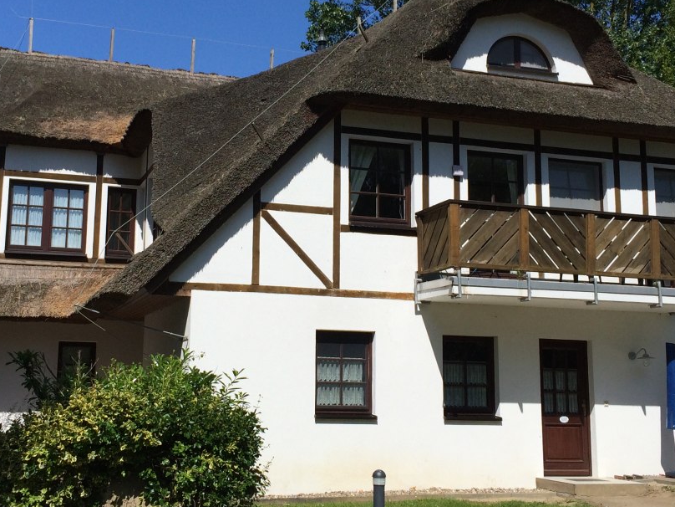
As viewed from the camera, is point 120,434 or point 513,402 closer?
point 120,434

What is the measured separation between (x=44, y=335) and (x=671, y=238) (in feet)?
35.7

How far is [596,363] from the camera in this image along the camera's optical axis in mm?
15108

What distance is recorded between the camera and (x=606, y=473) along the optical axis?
14953mm

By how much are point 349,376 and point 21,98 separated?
9.23m

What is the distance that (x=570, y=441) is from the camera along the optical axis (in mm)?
15133

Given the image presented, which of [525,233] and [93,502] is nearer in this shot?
[93,502]

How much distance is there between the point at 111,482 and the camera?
30.3 ft

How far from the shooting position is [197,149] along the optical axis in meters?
15.8

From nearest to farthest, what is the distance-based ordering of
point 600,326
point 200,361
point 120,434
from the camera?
point 120,434, point 200,361, point 600,326

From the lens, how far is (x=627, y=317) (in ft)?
50.7

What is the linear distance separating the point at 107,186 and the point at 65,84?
10.2 ft

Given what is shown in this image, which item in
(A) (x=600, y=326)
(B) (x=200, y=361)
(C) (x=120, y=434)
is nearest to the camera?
(C) (x=120, y=434)

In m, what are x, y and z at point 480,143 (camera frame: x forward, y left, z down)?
(15.23, -2.32, -1.78)

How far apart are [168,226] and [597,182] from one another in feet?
24.0

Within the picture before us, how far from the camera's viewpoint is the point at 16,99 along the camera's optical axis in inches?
720

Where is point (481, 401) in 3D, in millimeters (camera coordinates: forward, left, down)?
(14716, -2226, 2280)

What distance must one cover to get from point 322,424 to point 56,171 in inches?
296

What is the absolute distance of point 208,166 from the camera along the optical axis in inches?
587

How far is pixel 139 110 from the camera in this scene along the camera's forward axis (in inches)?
662

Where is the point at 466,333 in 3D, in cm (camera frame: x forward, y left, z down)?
(1450, -197, 122)

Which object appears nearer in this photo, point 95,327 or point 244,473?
point 244,473

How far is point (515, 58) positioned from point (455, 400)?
590cm
